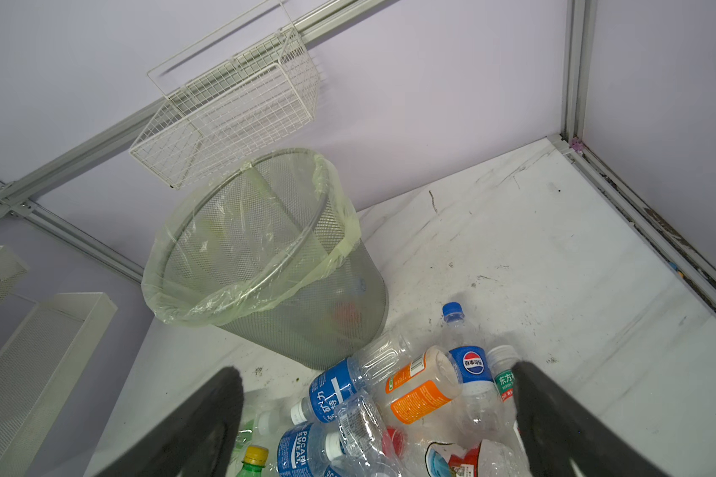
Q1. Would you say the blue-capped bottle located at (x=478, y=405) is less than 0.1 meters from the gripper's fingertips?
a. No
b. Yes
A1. a

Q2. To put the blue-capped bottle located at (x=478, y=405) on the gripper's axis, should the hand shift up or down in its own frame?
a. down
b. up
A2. a

